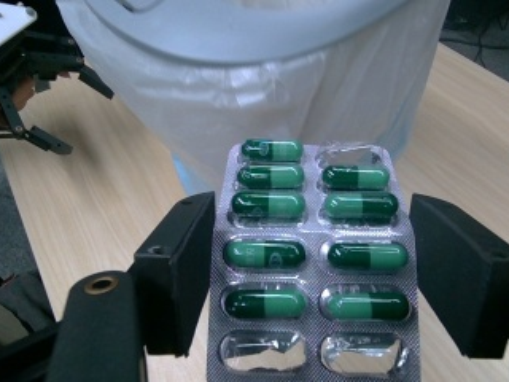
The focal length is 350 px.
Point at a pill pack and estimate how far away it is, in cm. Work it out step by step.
Location: (314, 314)
Edge pixels: (212, 260), (415, 260)
Span in the image = 415 - 212 = 203 px
True span ≈ 5.0 cm
Depth = focal length * true span / span in the image = 350 * 5.0 / 203 = 8.6 cm
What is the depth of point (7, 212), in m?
1.177
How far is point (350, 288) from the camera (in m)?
0.079
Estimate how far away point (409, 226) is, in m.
0.088
